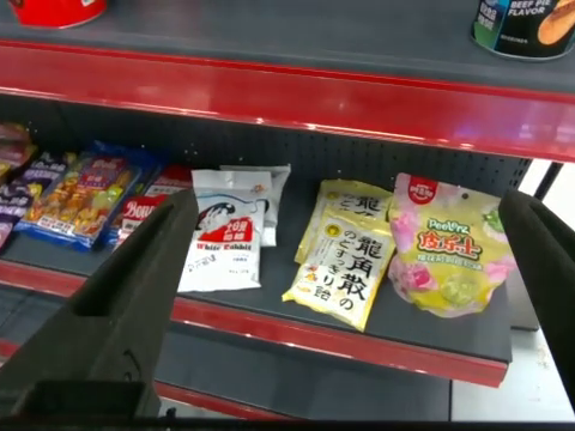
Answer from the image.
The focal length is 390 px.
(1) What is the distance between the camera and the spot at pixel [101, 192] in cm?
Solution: Approximately 76.0 cm
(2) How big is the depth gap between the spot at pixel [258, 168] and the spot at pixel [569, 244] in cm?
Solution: Approximately 65.2 cm
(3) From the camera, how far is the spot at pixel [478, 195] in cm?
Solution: Approximately 45.7 cm
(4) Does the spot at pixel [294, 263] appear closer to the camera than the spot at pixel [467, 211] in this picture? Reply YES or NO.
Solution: NO
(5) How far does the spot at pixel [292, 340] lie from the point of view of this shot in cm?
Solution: Approximately 60.8 cm
